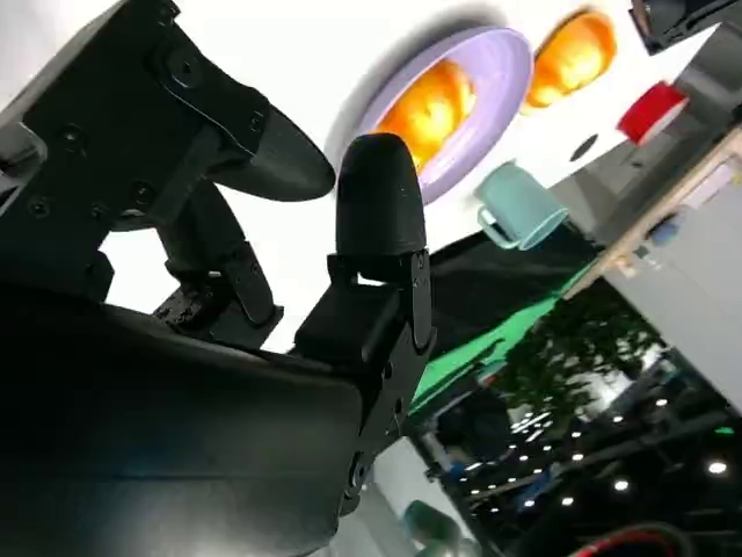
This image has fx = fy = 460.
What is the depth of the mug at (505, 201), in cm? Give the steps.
Real size ~ 11.2 cm
Endpoints: (484, 180), (544, 240)
Apparent size = sqrt((544 - 484)**2 + (240 - 180)**2) = 85 px
Depth = focal length * real size / apparent size = 460 * 11.2 / 85 = 60.6 cm
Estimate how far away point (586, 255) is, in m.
1.197
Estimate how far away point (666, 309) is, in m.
2.487
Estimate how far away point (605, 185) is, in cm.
216.1
